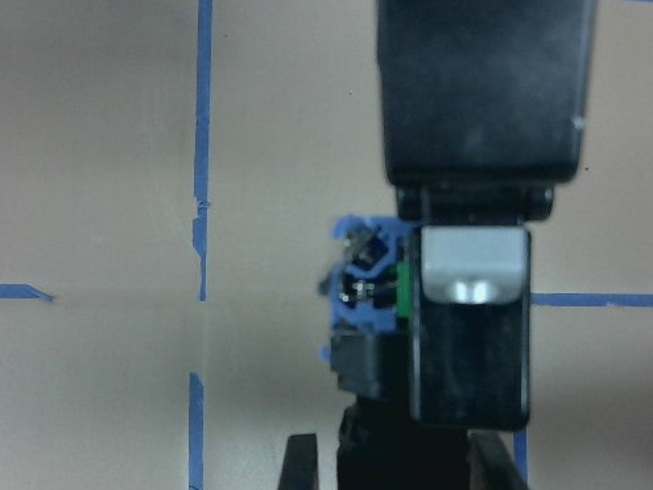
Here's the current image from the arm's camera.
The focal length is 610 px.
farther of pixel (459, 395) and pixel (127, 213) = pixel (127, 213)
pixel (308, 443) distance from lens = 0.15 m
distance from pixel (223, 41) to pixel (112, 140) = 0.11 m
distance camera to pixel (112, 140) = 0.45 m
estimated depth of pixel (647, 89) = 0.48 m
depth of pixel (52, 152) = 0.45 m
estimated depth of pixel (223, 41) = 0.46 m
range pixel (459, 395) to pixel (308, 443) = 0.06 m
